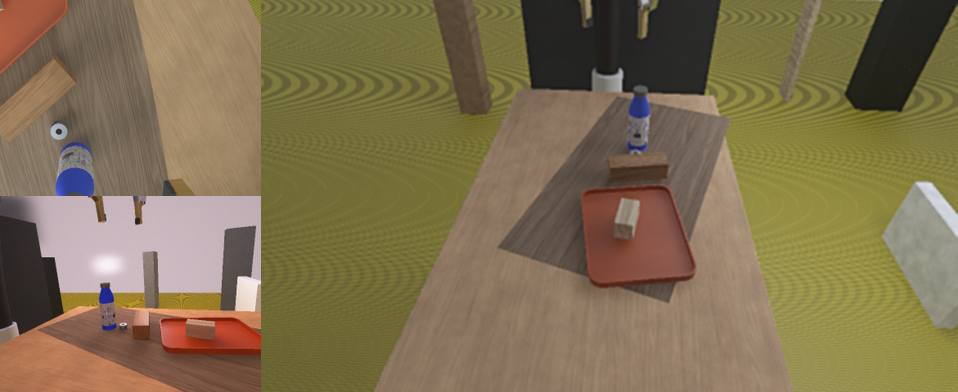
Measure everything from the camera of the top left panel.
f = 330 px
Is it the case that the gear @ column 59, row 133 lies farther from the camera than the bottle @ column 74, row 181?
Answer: yep
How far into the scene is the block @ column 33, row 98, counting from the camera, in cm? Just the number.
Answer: 41.1
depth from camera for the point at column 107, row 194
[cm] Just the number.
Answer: 50.4
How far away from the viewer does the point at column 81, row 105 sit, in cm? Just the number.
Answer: 46.4
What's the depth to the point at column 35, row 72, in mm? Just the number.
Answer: 442
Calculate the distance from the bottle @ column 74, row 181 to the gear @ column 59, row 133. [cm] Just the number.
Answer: 10.9
